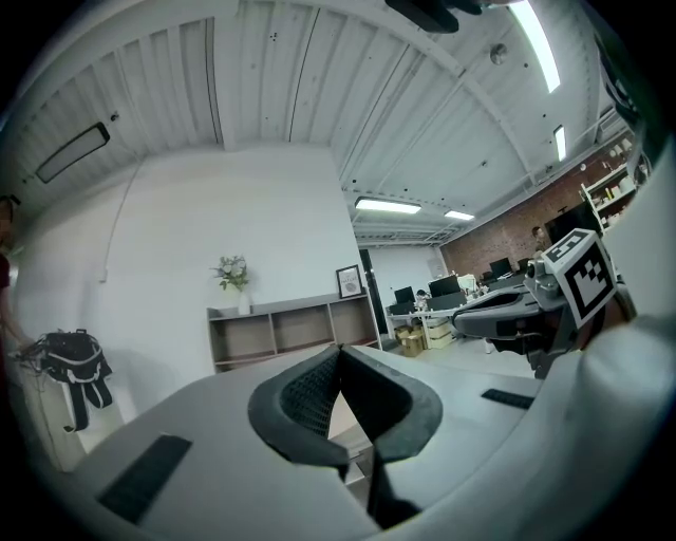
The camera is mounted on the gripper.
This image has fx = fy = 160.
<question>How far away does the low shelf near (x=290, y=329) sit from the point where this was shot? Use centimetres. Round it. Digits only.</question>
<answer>67</answer>
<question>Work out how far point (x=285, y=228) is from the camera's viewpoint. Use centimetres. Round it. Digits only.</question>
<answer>75</answer>
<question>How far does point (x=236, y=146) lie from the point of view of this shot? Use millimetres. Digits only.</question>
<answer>739</answer>
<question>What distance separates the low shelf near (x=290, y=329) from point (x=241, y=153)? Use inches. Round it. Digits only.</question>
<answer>41</answer>
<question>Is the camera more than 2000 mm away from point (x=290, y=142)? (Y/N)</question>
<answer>N.</answer>
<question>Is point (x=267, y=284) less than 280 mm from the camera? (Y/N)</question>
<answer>N.</answer>
